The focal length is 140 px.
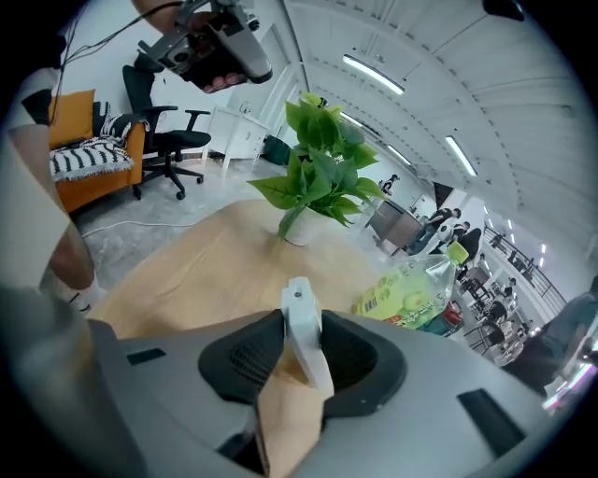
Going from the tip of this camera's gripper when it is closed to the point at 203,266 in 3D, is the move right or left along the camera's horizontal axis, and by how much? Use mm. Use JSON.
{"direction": "left", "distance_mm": 134}

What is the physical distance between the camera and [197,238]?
0.207 meters

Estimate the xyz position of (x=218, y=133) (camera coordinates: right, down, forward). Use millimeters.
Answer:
(-1177, -1536, 1536)

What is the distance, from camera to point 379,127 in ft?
12.379

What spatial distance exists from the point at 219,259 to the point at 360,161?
1.127 feet

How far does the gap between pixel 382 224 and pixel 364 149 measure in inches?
95.78

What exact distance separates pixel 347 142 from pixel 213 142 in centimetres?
227.5

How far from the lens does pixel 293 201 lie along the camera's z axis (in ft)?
0.752

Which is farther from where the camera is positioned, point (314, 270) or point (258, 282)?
point (314, 270)

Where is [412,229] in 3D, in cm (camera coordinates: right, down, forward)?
(184.0, -19.8, 197.5)

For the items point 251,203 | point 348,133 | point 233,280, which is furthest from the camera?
point 251,203

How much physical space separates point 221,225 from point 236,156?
223.7 cm

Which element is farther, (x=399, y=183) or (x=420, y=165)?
(x=399, y=183)

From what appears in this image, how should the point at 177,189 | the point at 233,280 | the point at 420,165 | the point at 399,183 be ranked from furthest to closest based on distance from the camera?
the point at 399,183, the point at 420,165, the point at 177,189, the point at 233,280

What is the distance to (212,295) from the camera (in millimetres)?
157

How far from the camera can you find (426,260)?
16.4 centimetres

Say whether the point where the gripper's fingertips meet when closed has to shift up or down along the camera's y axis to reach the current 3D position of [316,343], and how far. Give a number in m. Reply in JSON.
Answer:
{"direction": "down", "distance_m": 0.023}

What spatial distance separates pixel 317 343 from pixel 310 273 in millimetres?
189

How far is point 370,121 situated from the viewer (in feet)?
12.418

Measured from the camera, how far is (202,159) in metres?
1.713

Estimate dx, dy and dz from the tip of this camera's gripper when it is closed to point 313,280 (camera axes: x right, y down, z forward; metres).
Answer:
(0.031, 0.023, 0.160)

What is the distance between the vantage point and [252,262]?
231 mm

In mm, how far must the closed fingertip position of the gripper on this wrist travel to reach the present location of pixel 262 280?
121

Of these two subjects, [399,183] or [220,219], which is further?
[399,183]

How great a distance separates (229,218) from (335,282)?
0.269 m

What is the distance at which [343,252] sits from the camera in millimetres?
413

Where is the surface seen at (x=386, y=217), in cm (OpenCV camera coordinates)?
(152.0, -41.4, 228.0)
